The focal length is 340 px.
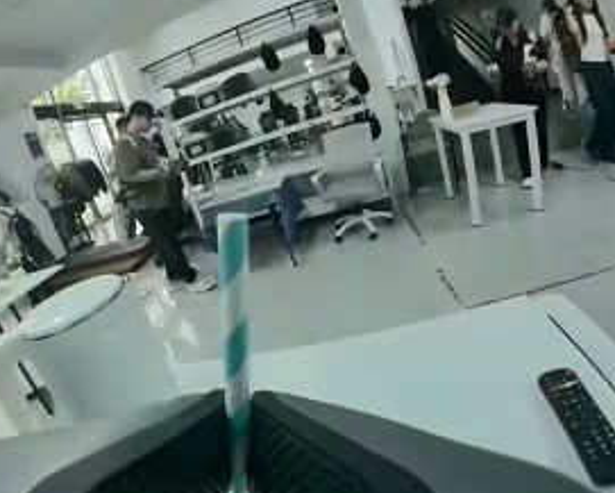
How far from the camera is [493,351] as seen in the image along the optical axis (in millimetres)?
443

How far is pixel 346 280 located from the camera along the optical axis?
229.8cm

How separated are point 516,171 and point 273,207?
247.5cm

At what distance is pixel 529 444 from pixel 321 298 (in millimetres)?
1870

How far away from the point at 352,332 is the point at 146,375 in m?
1.517

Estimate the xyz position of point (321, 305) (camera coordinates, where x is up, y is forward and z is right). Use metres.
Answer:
(-0.361, 2.097, 0.087)

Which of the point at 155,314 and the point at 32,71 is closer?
the point at 155,314

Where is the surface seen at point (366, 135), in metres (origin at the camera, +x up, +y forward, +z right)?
(0.923, 2.799, 0.508)

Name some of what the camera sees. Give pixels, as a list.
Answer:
- white-and-teal striped straw [237,378]

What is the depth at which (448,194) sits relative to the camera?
10.177 feet

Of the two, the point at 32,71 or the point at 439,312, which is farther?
the point at 32,71

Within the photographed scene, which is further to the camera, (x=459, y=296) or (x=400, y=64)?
(x=400, y=64)

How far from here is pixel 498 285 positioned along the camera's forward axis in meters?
1.818

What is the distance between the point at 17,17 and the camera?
1.999 m

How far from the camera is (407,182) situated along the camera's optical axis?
3403mm

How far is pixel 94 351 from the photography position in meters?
0.310

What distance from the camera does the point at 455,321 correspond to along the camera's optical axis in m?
0.522

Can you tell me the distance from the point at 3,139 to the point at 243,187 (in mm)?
4347
